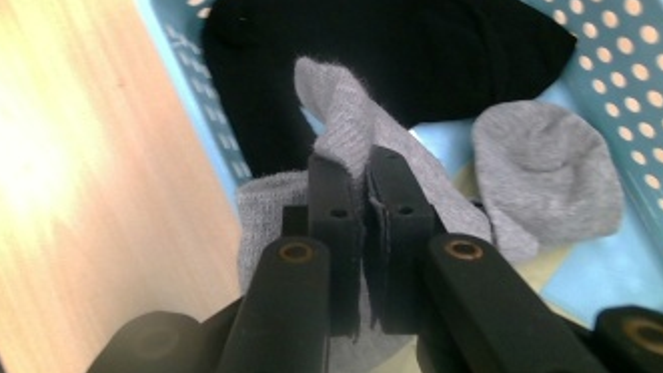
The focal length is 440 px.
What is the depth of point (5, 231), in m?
0.281
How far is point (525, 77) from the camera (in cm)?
25.0
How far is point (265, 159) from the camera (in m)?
0.229
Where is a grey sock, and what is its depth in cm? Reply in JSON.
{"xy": [551, 193], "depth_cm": 22.7}
